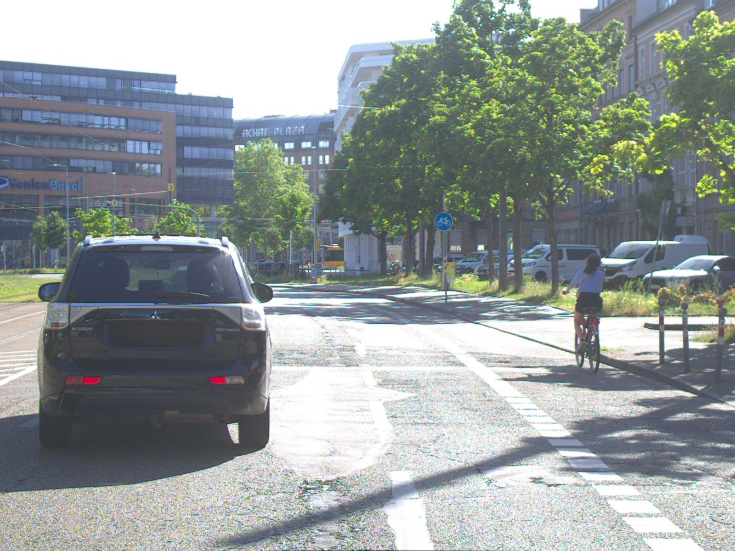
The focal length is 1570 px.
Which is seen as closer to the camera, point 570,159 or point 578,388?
point 578,388

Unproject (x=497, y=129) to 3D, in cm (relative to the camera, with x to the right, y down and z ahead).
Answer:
(409, -459, 4970)

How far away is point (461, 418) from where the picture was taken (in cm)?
1540

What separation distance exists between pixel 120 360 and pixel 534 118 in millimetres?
36463

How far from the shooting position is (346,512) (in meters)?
9.45

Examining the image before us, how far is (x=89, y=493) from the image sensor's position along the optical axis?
10.3 metres

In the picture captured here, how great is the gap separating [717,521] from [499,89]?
130ft

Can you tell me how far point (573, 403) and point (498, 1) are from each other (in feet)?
138

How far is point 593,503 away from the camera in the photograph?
386 inches

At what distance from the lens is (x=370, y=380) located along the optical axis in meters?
19.9

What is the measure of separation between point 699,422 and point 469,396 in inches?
130

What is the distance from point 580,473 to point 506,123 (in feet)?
128

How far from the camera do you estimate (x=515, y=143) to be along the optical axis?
4726cm

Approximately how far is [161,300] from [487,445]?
3337mm

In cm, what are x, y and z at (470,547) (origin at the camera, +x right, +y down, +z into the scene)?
(55, 144, 839)

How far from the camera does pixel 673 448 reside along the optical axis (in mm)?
12811

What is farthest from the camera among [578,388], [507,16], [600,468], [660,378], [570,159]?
[507,16]

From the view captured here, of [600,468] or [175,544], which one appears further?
[600,468]

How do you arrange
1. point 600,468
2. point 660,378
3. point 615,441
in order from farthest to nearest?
1. point 660,378
2. point 615,441
3. point 600,468

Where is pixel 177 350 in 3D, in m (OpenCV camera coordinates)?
(-1.35, 0.52, 11.14)

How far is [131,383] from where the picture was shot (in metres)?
11.1

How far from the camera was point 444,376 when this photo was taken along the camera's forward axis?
69.2ft

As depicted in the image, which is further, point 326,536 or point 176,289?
point 176,289
